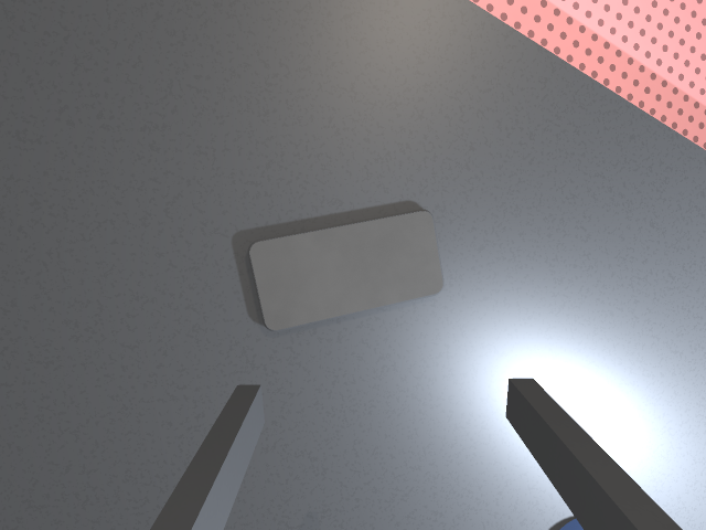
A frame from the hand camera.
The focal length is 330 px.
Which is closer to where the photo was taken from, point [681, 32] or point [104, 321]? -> It looks like point [104, 321] is nearer.
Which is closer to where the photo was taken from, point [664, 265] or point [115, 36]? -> It looks like point [115, 36] is nearer.
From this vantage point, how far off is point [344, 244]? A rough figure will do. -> I'd estimate 0.26 m.
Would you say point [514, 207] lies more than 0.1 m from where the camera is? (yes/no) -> Yes.
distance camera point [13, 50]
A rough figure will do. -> Its depth is about 0.22 m.
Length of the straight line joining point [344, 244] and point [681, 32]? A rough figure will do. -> Looks like 1.57 m.
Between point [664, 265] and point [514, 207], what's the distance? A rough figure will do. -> Looks like 0.18 m.
